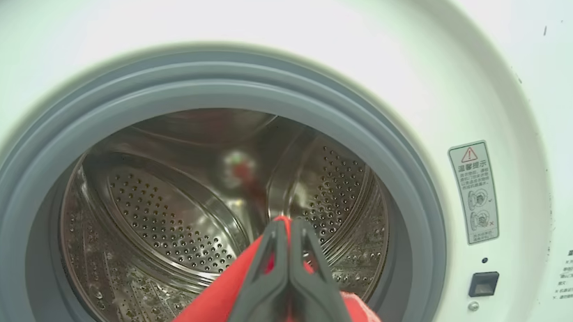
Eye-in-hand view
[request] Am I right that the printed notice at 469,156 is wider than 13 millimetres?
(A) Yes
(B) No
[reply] A
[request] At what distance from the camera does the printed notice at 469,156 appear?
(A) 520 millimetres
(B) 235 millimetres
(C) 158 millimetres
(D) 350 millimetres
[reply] B
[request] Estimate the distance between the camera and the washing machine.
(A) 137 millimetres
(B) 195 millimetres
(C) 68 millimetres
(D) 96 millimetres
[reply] B
